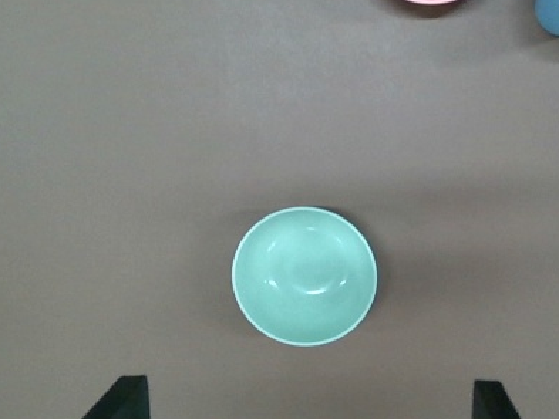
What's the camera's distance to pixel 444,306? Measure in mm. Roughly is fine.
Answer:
555 millimetres.
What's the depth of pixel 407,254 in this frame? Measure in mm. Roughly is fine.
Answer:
551 millimetres.
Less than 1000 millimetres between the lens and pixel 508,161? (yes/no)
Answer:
Yes.
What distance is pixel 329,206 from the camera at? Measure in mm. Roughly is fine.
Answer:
554 millimetres.
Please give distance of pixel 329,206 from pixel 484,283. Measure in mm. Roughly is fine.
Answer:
177 millimetres.
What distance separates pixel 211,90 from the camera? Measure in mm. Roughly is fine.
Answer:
547 millimetres.
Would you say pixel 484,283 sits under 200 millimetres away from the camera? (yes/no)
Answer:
No.
